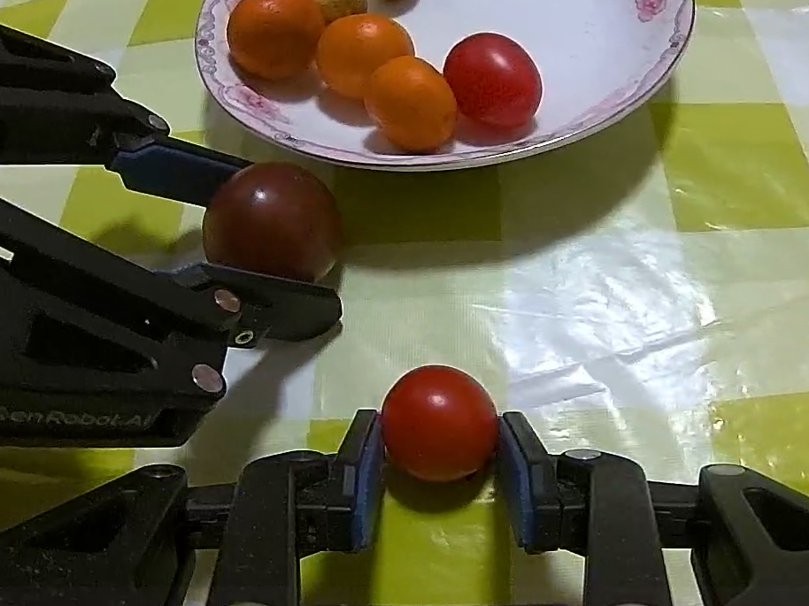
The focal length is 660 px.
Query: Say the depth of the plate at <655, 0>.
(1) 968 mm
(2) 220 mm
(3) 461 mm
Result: (2)
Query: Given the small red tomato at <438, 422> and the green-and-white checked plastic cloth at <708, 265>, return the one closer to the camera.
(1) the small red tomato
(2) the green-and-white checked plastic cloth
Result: (1)
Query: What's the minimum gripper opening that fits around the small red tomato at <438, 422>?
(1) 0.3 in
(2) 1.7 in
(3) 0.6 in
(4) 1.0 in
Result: (4)
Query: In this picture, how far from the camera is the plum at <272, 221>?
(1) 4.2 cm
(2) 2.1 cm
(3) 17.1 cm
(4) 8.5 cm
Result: (3)
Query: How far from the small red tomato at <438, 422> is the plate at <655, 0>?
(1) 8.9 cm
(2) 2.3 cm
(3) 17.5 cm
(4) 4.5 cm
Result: (3)
